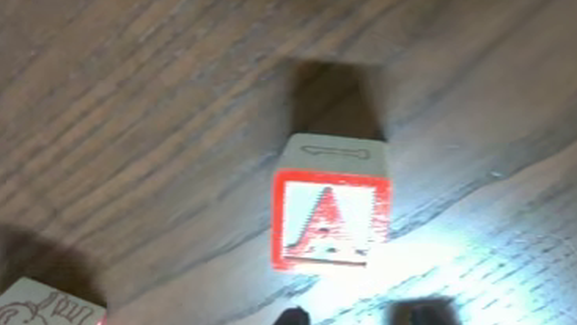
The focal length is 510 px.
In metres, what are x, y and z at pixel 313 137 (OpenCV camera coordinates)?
(0.008, -0.007, 0.152)

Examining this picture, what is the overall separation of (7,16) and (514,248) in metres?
0.169

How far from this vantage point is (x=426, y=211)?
15.8 cm

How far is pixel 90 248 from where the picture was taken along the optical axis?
18.1cm

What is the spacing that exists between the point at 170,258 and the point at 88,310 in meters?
0.034

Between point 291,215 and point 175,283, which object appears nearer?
point 291,215

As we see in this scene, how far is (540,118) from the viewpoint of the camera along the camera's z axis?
0.142 m

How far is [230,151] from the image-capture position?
0.161 m

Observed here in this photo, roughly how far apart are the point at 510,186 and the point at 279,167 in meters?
0.074

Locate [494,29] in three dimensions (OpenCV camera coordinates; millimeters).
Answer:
(58, -37, 136)

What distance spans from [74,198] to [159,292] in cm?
4.2

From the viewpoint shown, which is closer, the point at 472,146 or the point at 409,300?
the point at 472,146

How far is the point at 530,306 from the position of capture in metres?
0.164

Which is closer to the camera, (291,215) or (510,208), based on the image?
(291,215)

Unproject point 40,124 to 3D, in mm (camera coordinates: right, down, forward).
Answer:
(-76, -12, 168)

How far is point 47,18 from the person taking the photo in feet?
0.511

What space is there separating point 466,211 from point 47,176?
0.134 m

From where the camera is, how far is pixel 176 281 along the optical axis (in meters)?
0.180

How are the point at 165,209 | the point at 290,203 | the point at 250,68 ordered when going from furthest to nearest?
the point at 165,209 > the point at 250,68 > the point at 290,203

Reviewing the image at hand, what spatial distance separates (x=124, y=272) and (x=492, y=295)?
125mm

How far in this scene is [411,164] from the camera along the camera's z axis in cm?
15.3

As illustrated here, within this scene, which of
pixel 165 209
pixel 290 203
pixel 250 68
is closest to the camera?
pixel 290 203

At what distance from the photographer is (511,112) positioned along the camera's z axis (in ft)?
0.470
